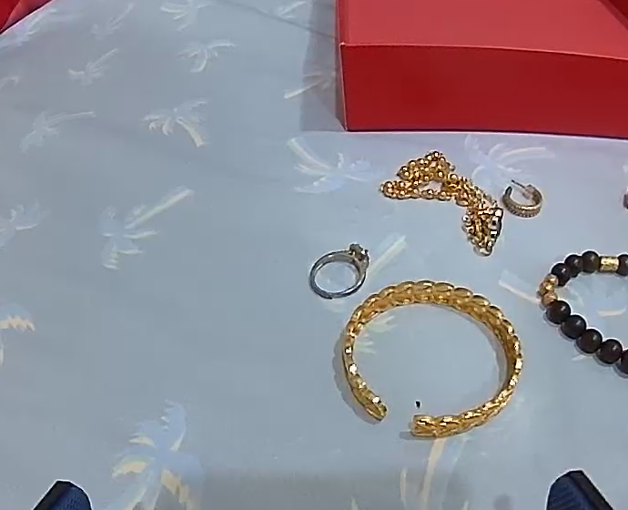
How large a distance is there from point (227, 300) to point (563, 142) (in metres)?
0.187

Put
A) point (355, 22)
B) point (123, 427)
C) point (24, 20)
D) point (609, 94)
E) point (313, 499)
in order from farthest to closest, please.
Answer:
point (24, 20) → point (355, 22) → point (609, 94) → point (123, 427) → point (313, 499)

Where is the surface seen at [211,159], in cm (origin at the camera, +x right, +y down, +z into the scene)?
(-5.0, -4.7, 27.2)

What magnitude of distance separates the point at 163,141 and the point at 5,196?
0.301 ft

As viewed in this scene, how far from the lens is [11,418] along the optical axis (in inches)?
6.83

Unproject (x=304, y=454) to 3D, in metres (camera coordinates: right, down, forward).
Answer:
(-0.003, 0.059, 0.159)

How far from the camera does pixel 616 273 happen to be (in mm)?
200

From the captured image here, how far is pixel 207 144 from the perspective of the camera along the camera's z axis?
0.282m

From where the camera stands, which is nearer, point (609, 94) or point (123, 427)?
point (123, 427)

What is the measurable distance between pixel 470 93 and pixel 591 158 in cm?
6.9

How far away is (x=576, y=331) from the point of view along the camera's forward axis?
0.584 ft

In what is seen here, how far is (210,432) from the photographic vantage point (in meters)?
0.167

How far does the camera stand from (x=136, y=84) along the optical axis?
1.137 ft

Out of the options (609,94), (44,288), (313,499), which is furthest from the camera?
(609,94)

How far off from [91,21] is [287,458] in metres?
0.441

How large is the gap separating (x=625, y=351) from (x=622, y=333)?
0.54 inches

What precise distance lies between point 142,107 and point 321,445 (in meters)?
0.241

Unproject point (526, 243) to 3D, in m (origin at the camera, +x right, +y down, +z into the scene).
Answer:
(0.085, -0.006, 0.215)

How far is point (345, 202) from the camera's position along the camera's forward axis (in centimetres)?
24.0

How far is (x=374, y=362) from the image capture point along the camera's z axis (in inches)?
7.12

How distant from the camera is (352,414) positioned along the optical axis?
0.549 ft

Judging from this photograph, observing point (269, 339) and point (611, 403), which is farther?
point (269, 339)

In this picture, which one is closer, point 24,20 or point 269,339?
point 269,339
